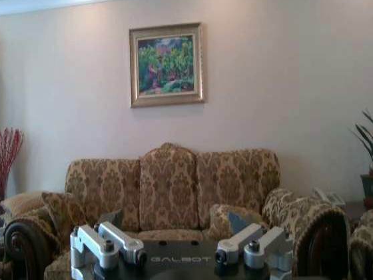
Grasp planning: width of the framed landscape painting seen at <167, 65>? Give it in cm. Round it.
The framed landscape painting seen at <167, 65>: about 78 cm.
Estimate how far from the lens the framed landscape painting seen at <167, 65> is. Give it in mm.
The depth is 2328 mm.
